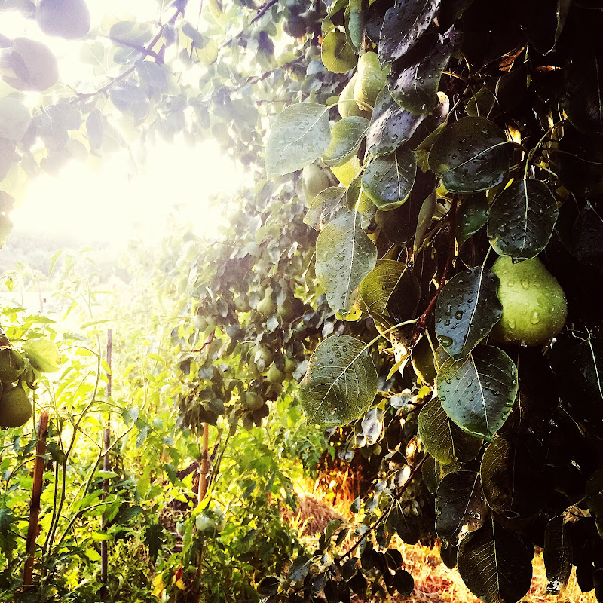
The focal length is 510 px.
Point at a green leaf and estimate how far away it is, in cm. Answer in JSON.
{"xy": [344, 260], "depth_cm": 38.0}
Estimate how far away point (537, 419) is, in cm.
35.6
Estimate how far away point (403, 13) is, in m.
0.337
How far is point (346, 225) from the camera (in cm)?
39.0
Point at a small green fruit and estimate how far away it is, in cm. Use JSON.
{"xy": [528, 302], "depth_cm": 35.7}
